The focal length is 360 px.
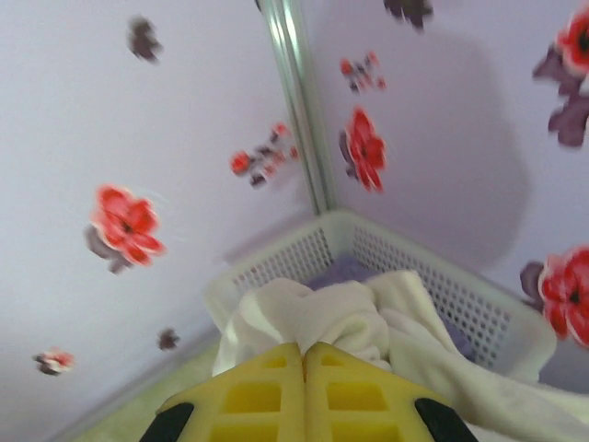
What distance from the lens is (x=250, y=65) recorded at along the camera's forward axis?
0.46m

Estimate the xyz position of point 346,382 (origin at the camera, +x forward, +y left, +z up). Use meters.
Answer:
(0.071, -0.010, -0.032)

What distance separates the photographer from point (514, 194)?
0.33m

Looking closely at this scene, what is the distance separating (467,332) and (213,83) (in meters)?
0.44

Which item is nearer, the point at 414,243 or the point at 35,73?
the point at 35,73

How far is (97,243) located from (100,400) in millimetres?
245

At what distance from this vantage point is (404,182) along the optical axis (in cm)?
44.0

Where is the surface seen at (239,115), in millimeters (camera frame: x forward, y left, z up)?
(481, 77, 142)

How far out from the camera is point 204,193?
49.4 cm

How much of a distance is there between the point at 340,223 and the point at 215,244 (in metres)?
0.20

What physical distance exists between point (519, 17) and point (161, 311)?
527mm

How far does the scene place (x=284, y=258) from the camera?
55.1 centimetres

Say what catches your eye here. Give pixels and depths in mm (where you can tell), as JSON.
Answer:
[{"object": "white basket", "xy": [285, 262], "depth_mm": 553}, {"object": "wrinkled white t-shirt", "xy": [358, 318]}]

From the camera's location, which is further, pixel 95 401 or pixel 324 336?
pixel 95 401

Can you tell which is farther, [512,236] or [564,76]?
[512,236]

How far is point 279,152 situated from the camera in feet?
1.76

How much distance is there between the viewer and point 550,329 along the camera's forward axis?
1.127ft

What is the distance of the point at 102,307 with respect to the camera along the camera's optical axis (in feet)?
1.55
